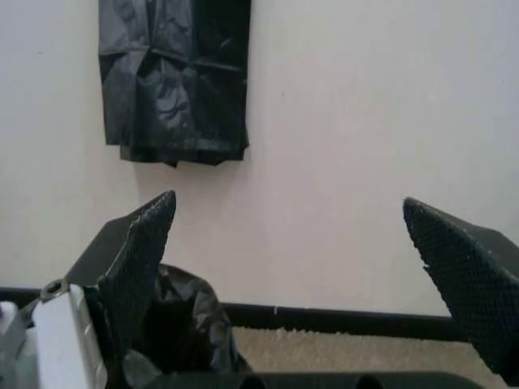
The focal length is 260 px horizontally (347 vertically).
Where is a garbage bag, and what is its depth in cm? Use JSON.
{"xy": [173, 56], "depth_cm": 45.7}
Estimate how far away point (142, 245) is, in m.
0.092
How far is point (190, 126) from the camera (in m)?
0.493
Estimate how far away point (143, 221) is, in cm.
9.4
